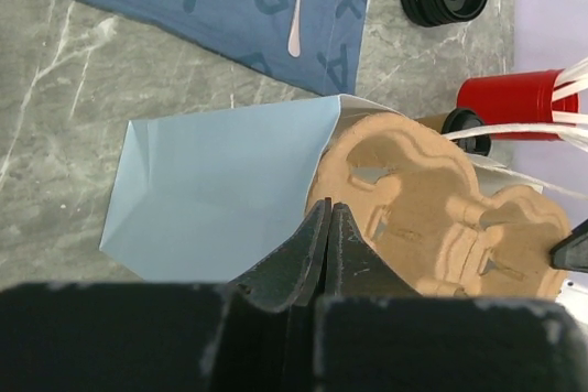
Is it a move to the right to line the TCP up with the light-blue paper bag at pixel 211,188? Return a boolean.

False

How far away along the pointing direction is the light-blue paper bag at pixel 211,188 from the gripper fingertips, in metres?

Around 0.061 m to go.

